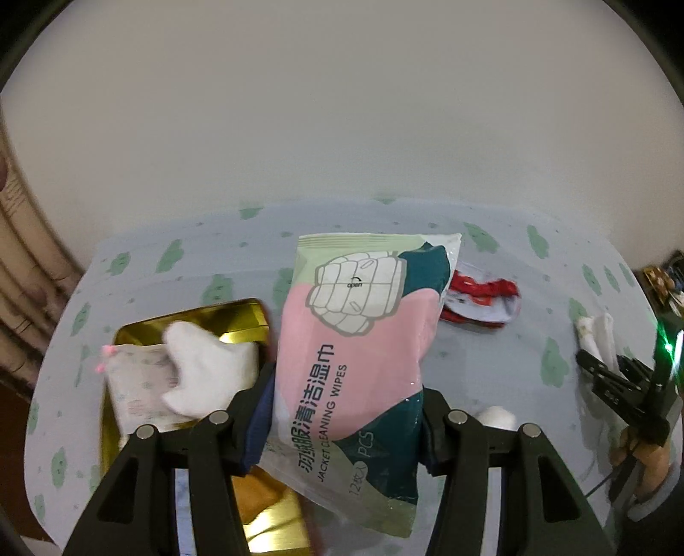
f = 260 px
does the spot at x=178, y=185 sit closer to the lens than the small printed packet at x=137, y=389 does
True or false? false
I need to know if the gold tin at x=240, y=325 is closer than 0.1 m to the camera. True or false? false
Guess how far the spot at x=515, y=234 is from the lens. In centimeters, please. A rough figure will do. Around 30 cm.
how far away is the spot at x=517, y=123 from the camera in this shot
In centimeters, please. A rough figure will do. Maybe 22 cm.
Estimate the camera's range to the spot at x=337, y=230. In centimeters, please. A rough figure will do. Maybe 32 cm.
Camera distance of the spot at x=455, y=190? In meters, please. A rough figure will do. 0.32 m from the camera.
